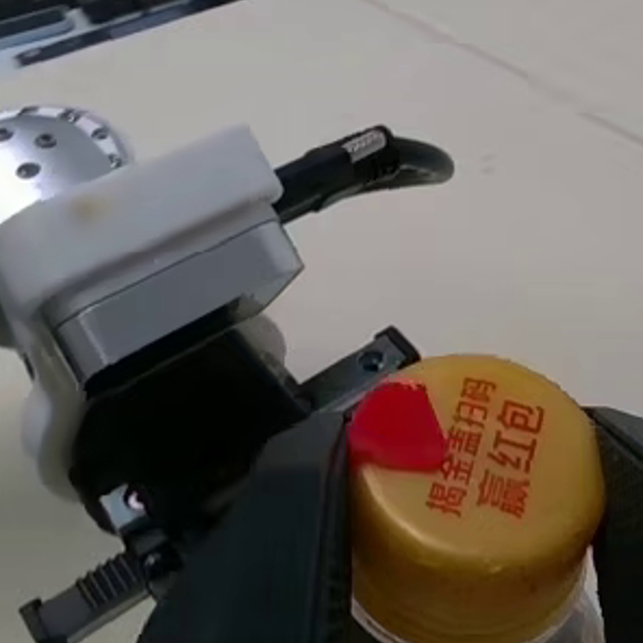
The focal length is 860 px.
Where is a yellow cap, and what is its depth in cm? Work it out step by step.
Pixel: (468, 546)
Opposite edges: (358, 468), (587, 544)
Apparent size = √((587 - 358)² + (544 - 468)²) = 241 px
True size ≈ 2.4 cm
Distance = focal length × true size / apparent size = 860 × 2.4 / 241 = 8.6 cm
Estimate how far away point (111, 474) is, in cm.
17.6
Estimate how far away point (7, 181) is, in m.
0.211
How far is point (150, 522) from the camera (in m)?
0.174
